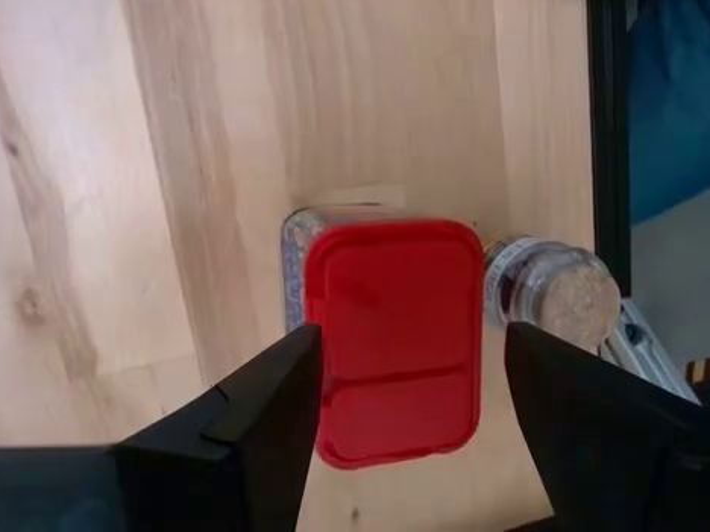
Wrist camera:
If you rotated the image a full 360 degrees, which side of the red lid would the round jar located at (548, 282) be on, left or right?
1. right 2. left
1
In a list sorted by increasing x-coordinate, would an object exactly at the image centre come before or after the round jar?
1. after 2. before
2
